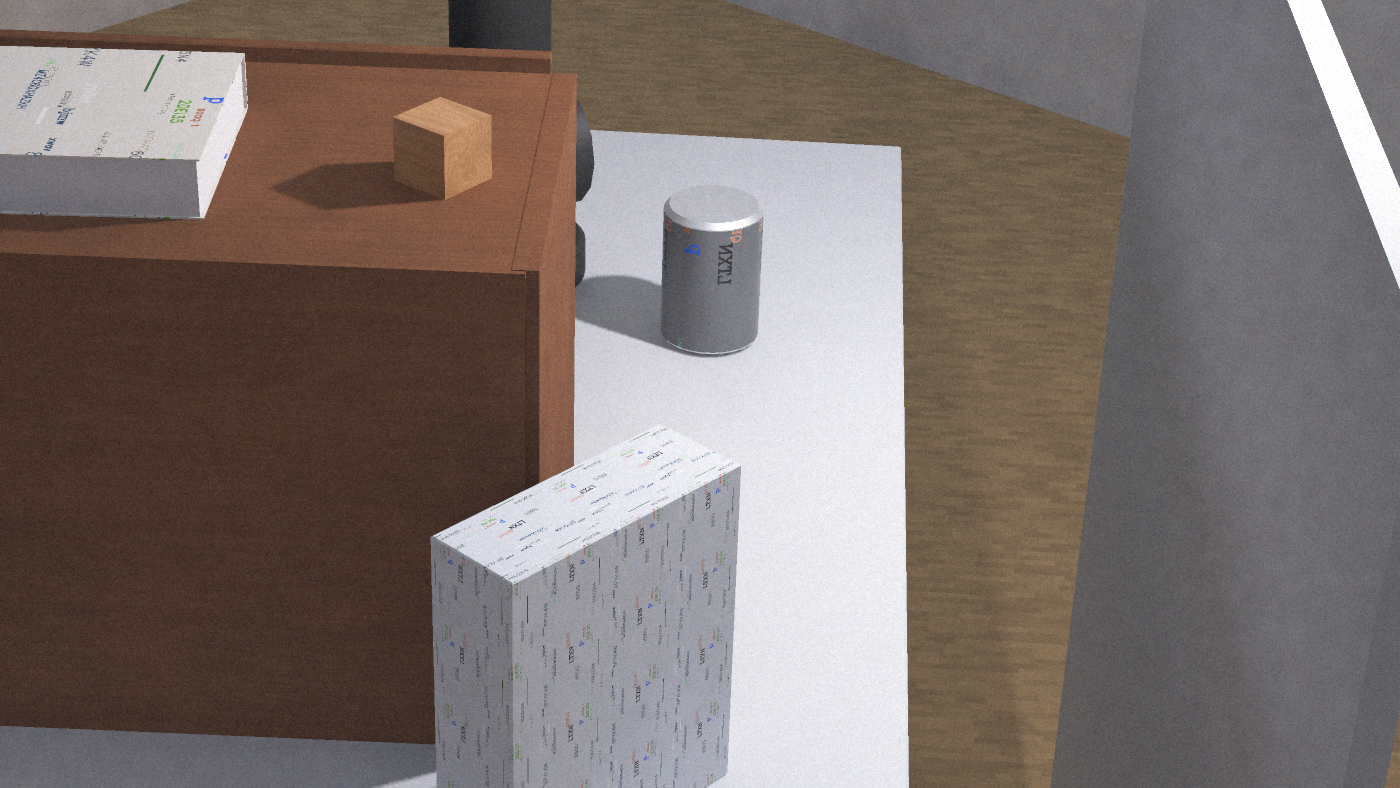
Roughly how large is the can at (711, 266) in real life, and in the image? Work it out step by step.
True span ≈ 12.6 cm
Opposite edges: (709, 355), (714, 185)
Span in the image = sqrt((714 - 709)^2 + (355 - 185)^2) = 170 px
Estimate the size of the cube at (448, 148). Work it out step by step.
True span ≈ 5.4 cm
Opposite edges: (394, 148), (491, 148)
Span in the image = 491 - 394 = 97 px
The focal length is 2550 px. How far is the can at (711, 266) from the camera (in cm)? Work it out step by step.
Depth = focal length * true span / span in the image = 2550 * 12.6 / 170 = 189.0 cm
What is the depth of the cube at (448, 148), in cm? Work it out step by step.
Depth = focal length * true span / span in the image = 2550 * 5.4 / 97 = 142.0 cm
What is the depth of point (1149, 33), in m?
2.16
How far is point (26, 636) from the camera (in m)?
1.46
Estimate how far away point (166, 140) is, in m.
1.38
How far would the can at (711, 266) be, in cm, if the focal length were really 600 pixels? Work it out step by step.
Depth = focal length * true span / span in the image = 600 * 12.6 / 170 = 44.5 cm
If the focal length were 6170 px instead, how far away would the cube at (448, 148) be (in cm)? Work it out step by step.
Depth = focal length * true span / span in the image = 6170 * 5.4 / 97 = 343.5 cm
